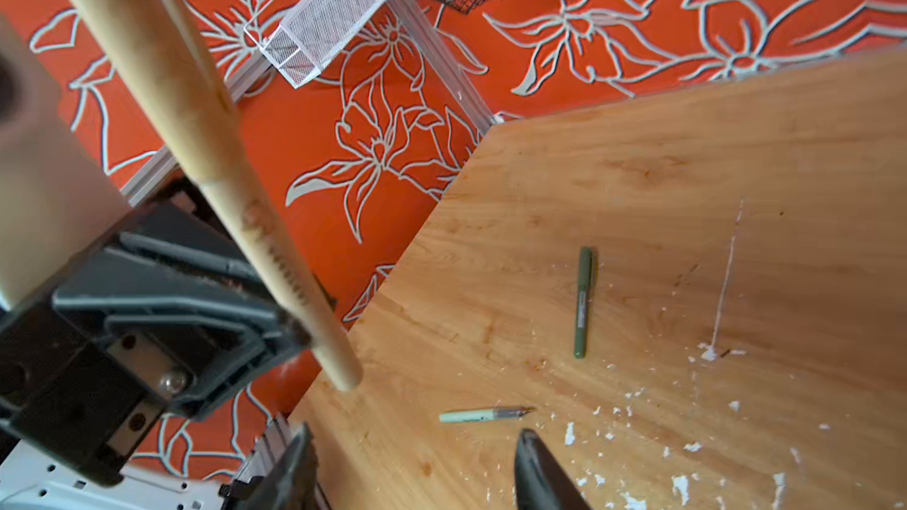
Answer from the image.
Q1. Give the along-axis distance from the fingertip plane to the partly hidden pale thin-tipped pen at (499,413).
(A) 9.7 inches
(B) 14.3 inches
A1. A

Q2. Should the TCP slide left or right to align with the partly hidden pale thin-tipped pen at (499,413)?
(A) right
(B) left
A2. A

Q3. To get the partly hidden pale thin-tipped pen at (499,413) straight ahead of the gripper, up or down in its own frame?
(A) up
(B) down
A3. B

